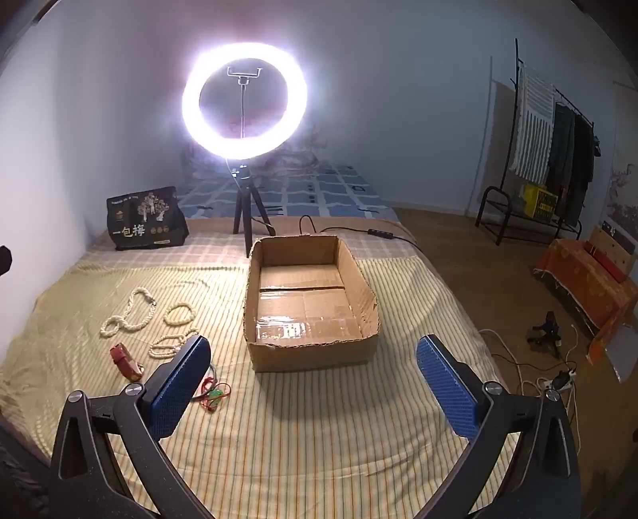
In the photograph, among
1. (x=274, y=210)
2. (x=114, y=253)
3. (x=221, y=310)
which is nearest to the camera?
(x=221, y=310)

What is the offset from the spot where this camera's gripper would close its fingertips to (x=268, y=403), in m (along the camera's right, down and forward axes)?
(-0.056, 0.131, 0.131)

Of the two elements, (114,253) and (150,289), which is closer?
(150,289)

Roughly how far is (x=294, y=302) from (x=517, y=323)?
1.04 m

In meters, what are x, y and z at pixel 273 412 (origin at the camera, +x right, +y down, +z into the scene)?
(-0.048, 0.174, 0.250)

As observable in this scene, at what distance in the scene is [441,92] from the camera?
1332 mm

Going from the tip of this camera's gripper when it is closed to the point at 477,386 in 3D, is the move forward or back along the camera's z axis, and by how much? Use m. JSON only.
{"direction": "back", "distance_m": 0.065}

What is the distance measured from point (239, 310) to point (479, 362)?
1.329 feet

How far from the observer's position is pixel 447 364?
79 millimetres

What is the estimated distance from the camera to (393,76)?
1.30m

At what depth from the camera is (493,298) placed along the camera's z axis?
952 millimetres

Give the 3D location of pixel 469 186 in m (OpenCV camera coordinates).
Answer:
(1.363, -0.689, 1.763)

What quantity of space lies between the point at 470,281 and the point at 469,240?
0.55 metres

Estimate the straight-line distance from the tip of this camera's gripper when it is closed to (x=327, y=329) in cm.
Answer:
23.6

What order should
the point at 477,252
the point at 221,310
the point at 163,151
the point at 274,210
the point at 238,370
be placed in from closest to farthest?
the point at 238,370, the point at 221,310, the point at 274,210, the point at 163,151, the point at 477,252

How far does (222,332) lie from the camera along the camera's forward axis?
13.70 inches

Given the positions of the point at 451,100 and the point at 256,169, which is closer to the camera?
the point at 256,169

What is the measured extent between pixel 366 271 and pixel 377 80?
1594mm

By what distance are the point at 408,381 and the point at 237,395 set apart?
224mm

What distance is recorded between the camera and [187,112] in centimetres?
39.2

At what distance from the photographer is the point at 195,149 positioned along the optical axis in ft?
3.55

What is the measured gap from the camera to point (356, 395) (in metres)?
0.28

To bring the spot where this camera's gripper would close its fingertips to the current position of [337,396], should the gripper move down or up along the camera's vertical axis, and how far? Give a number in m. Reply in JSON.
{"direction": "down", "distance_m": 0.126}

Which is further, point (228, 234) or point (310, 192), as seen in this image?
point (310, 192)

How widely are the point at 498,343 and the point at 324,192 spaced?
959mm

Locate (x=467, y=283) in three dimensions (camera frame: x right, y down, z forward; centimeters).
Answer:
(76.3, 9.1, 105.0)

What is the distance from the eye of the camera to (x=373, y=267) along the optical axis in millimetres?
514
